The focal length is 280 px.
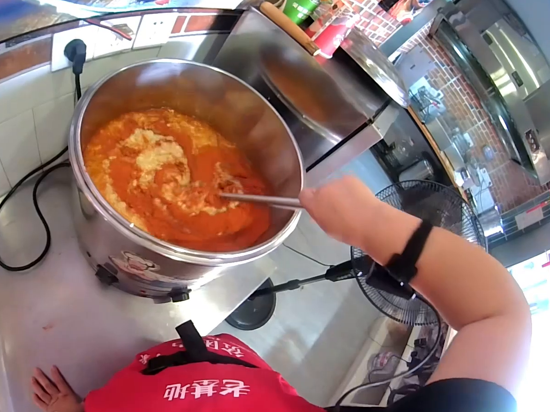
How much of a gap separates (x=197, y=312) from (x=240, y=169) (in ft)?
1.220

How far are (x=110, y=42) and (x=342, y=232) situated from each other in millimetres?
522

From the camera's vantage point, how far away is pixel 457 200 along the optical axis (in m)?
2.808

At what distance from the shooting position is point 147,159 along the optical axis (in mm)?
520

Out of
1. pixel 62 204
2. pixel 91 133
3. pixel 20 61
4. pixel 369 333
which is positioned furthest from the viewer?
pixel 369 333

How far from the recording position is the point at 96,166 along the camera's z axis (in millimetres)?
442

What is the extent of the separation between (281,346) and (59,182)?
1.564 m

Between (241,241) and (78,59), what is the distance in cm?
44.2

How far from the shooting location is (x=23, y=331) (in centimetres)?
39.7

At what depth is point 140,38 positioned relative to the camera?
1.496 ft

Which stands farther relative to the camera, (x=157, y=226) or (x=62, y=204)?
(x=62, y=204)

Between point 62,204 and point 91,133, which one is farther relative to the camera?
point 62,204

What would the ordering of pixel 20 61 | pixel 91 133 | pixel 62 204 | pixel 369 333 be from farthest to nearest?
1. pixel 369 333
2. pixel 62 204
3. pixel 91 133
4. pixel 20 61

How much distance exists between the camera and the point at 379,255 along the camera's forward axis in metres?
0.314

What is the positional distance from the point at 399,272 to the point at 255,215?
0.317m

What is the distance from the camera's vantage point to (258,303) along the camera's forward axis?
160.2 cm

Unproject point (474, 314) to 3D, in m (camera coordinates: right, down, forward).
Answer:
(0.232, 0.108, 0.242)

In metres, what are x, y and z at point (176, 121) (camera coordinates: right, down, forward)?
(-0.226, -0.206, 0.627)

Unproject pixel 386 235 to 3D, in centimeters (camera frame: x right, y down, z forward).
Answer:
(13.1, 3.1, 31.0)

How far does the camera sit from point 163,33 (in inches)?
19.15

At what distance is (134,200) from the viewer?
45.4cm

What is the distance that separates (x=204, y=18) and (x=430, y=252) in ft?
2.119
